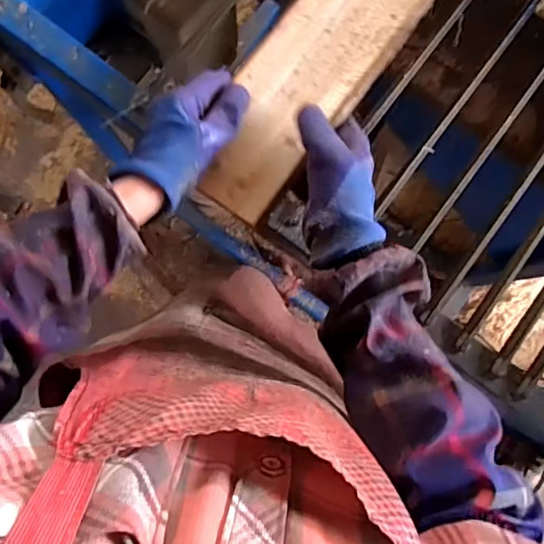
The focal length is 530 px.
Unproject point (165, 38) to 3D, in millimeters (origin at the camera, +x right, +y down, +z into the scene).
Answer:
(-153, -336, 743)

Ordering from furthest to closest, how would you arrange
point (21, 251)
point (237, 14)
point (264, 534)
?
point (237, 14) → point (21, 251) → point (264, 534)

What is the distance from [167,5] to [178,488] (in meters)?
0.670

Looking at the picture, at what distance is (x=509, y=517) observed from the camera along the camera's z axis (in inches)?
13.77

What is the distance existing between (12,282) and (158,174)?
13.6 centimetres

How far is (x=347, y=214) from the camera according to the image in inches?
16.13

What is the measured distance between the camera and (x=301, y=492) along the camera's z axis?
27.1 cm

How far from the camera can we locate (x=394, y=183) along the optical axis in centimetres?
57.6

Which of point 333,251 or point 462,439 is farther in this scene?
point 333,251

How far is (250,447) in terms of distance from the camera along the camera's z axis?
0.918ft

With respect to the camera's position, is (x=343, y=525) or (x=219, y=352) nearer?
(x=343, y=525)

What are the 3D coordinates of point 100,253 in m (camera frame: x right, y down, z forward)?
(-0.131, -0.014, 0.404)

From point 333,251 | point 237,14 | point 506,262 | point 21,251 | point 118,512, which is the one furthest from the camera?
point 237,14

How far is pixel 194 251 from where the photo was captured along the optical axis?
146.7 centimetres

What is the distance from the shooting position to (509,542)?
315 mm

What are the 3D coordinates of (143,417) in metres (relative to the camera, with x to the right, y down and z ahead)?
(-0.063, 0.070, 0.263)

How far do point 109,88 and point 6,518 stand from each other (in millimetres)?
488

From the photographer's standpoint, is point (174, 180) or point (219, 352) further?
point (219, 352)

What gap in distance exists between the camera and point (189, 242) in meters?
1.461

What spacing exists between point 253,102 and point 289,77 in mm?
42

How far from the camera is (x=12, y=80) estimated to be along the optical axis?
718mm

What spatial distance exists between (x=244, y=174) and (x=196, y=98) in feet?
0.255
